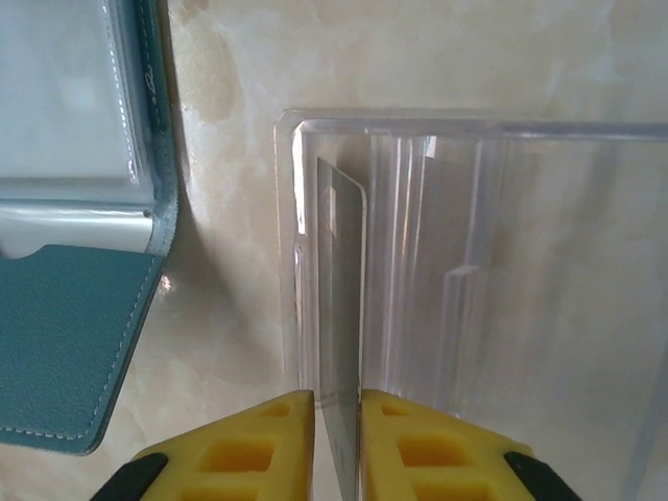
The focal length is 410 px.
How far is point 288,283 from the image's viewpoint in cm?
14.1

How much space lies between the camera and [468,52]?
4.31 inches

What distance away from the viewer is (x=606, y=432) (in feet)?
0.459

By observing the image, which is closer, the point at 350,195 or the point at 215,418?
the point at 350,195

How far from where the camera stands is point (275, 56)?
118 millimetres

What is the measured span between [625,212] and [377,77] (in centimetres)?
8.0

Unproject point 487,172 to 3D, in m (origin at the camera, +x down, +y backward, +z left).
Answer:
(-0.024, -0.119, -0.045)

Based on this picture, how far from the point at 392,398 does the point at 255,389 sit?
8.9 cm

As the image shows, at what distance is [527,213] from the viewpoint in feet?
0.395

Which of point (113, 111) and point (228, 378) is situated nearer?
point (113, 111)

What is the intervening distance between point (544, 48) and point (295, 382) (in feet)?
0.433

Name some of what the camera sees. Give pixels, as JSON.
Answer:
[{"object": "clear plastic rack", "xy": [470, 262]}]

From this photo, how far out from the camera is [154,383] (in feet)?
0.545

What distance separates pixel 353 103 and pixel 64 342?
0.348 ft

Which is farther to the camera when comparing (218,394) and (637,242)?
(218,394)

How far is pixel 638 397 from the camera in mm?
134

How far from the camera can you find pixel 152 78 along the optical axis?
122mm

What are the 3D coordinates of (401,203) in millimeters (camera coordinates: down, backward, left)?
(-16, -126, -20)
